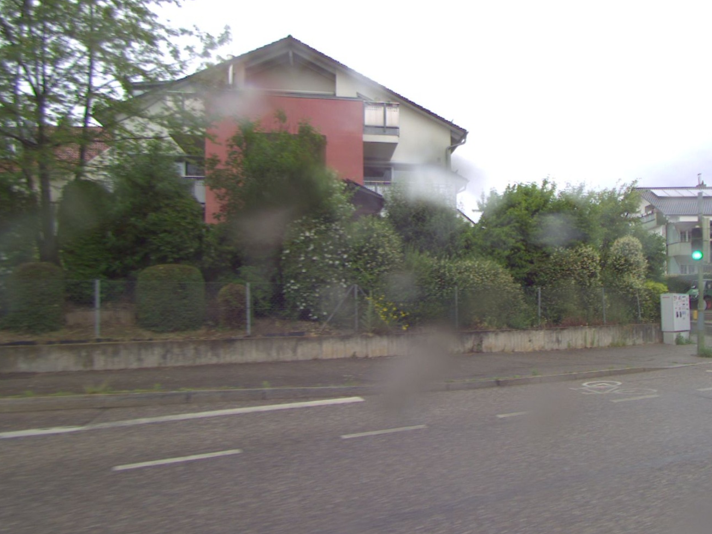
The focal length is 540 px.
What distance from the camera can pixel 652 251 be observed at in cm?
1781

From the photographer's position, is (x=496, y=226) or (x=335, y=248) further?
(x=496, y=226)

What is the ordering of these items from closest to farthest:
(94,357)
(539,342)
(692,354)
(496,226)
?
(94,357) < (692,354) < (539,342) < (496,226)

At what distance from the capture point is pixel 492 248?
14285 mm

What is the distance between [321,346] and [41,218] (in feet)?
20.1

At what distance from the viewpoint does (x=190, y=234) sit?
11.4 m

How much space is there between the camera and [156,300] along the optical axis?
10.4 metres

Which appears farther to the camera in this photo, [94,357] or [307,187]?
[307,187]

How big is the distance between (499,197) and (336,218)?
17.1ft

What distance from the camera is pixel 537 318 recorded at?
13.5 m

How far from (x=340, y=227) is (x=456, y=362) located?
372 cm

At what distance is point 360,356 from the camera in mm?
11099

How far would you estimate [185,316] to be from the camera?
10614mm

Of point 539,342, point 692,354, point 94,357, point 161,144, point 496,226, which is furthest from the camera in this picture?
point 496,226

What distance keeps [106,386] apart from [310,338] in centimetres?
440

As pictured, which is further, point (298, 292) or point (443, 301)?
point (443, 301)

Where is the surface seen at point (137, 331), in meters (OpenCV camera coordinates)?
(-3.86, 1.12, 10.10)

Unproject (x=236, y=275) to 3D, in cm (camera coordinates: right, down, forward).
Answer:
(-243, 18, 1144)

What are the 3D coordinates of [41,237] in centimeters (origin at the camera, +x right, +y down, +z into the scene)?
(-626, -55, 1165)

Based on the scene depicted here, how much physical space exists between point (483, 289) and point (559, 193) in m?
4.01

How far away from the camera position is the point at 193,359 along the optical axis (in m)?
9.95

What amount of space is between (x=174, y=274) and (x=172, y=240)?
83cm

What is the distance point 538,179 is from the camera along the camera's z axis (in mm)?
14617
